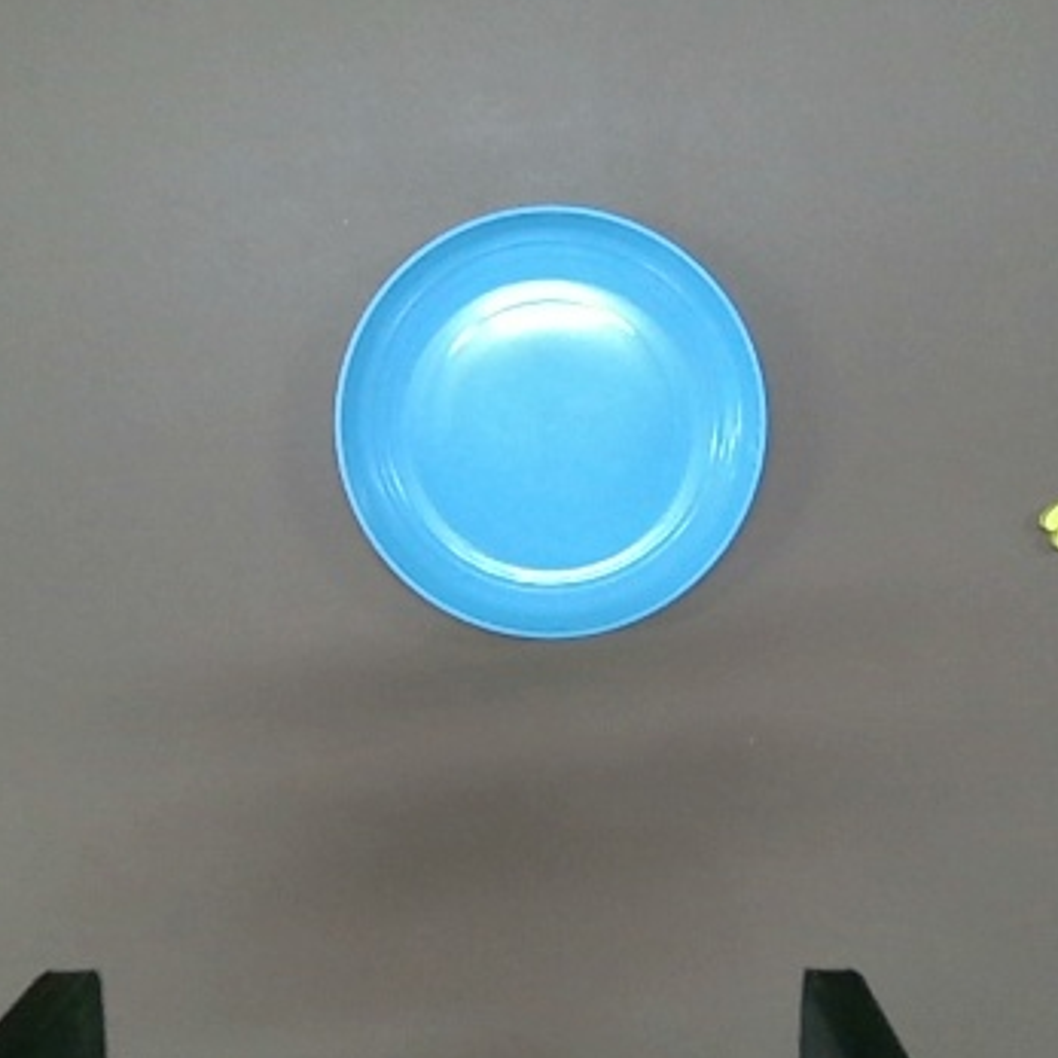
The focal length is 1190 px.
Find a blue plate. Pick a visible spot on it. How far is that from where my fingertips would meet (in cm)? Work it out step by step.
Where the fingertips would meet: pixel (456, 996), depth ≈ 16.4 cm
Blue plate: pixel (553, 385), depth ≈ 55.7 cm
Ahead = object depth - fingertip depth = 55.7 - 16.4 = 39.3 cm
Right of the fingertips ≈ 2.1 cm
Down from the fingertips ≈ -14.0 cm
Straight-line distance = sqrt(ahead^2 + right^2 + down^2) = sqrt(39.3^2 + 2.1^2 + (-14.0)^2) = 41.8 cm
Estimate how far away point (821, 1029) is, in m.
0.14
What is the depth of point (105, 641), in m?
0.58
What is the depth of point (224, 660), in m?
0.58
